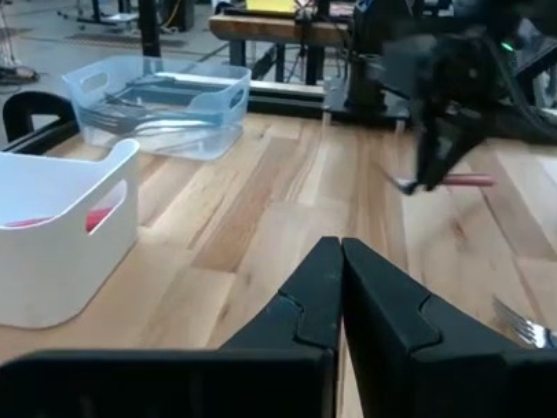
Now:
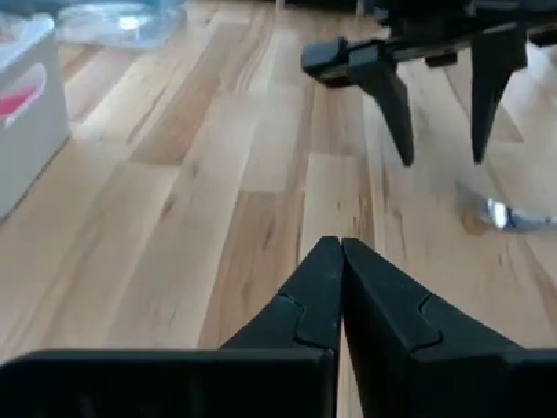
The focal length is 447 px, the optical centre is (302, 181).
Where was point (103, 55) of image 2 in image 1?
[170, 165]
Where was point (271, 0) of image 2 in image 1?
[318, 118]
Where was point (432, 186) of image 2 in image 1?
[471, 304]
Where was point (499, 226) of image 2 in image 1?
[539, 348]
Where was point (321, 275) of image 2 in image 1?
on the gripper
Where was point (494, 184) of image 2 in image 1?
[532, 305]
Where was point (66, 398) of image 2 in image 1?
on the gripper
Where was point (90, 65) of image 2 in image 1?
[157, 174]
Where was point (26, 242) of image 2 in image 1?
[98, 339]
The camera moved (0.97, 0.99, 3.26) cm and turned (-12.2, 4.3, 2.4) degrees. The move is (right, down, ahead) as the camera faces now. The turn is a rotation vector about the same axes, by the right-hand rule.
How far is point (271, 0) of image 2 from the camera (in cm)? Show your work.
Match in image 1: (318, 118)
Lens distortion: small
Corrected for the turn = (318, 118) rotated by (12.2, -4.3, -2.4) degrees = (279, 16)
Parallax in y = 16 - 0 = 16 px
Pixels from centre = 16 - 181 = -165 px
Depth = (focal length * move down - pixels from centre * move ahead) / parallax = (447 * 0.99 - (-165) * 3.26) / 16 = (442.53 - (-537.9)) / 16 = 980.43 / 16 = 61.3 cm
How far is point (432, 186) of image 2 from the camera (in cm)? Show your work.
Match in image 1: (471, 304)
Lens distortion: small
Corrected for the turn = (471, 304) rotated by (12.2, -4.3, -2.4) degrees = (432, 198)
Parallax in y = 198 - 186 = 12 px
Pixels from centre = 198 - 181 = 17 px
Depth = (focal length * move down - pixels from centre * move ahead) / parallax = (447 * 0.99 - 17 * 3.26) / 12 = (442.53 - 55.42) / 12 = 387.11 / 12 = 32.3 cm
